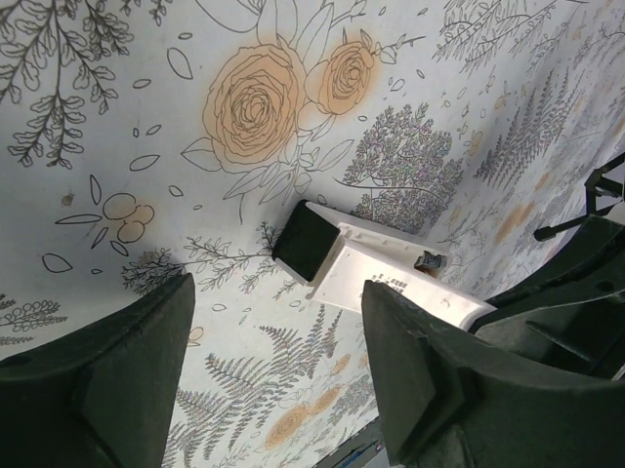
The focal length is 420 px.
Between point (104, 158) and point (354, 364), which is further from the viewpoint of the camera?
point (354, 364)

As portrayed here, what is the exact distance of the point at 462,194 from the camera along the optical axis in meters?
0.295

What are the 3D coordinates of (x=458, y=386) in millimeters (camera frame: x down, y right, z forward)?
(27, 25, 74)

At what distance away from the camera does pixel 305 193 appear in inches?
6.74

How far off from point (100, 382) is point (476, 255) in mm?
387

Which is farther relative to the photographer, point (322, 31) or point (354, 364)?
point (354, 364)

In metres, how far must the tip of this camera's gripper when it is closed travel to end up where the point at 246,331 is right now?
0.054

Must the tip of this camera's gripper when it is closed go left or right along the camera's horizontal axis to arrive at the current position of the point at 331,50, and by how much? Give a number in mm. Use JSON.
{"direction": "right", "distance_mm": 18}

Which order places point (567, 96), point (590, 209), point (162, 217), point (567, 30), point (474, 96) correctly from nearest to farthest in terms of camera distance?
point (162, 217) → point (474, 96) → point (567, 30) → point (567, 96) → point (590, 209)

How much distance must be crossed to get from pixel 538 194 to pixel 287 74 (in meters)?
0.401

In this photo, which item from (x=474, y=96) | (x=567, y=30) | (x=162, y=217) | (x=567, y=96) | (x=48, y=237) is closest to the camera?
(x=48, y=237)

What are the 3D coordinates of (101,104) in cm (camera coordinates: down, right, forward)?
(-3.1, -5.1, 9.7)

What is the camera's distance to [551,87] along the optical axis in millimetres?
311

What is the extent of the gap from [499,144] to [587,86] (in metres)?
0.145

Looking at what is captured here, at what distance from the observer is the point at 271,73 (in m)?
0.129

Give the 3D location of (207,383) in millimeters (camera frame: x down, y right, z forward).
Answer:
(70, -49, 193)

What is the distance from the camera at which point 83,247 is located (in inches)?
4.44

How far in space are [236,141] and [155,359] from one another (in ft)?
0.229

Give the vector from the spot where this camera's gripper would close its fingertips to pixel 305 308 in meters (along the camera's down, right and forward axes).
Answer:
(0.019, 0.008, 0.073)

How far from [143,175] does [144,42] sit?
0.035 meters

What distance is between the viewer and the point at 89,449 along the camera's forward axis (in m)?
0.066

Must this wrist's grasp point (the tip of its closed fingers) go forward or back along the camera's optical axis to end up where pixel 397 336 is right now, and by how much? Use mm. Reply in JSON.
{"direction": "back", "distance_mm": 38}

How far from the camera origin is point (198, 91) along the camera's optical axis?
0.374 ft

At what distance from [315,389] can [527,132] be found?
24.7cm

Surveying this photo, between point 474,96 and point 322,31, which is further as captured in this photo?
point 474,96

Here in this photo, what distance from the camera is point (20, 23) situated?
0.079m

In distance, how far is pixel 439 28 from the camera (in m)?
0.178
